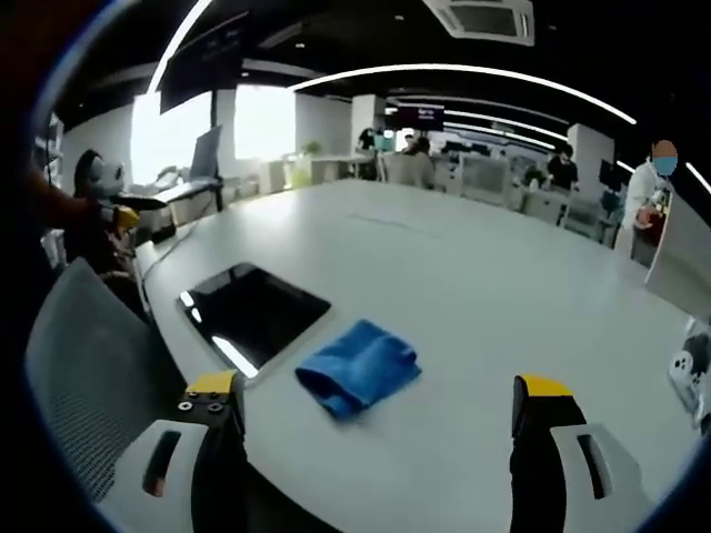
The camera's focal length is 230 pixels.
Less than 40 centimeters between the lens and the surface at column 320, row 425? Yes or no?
yes

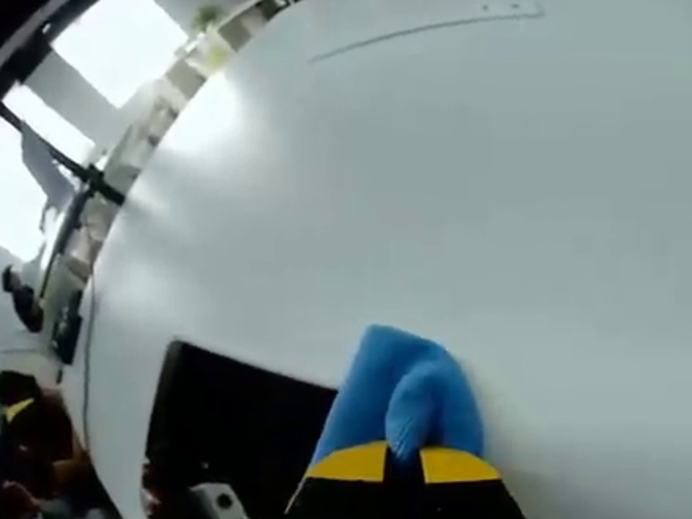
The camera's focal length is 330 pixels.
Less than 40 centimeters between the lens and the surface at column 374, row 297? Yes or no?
yes

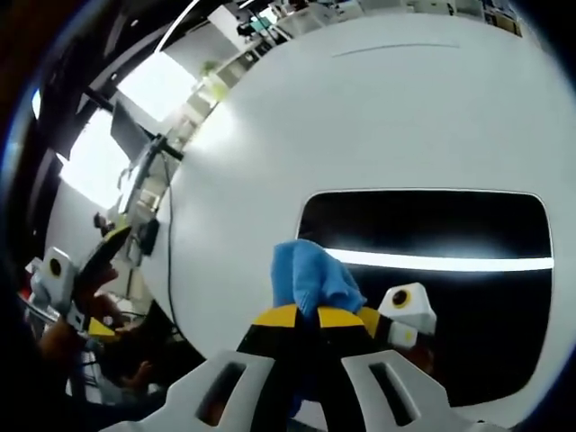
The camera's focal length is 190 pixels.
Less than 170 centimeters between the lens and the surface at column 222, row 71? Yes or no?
no

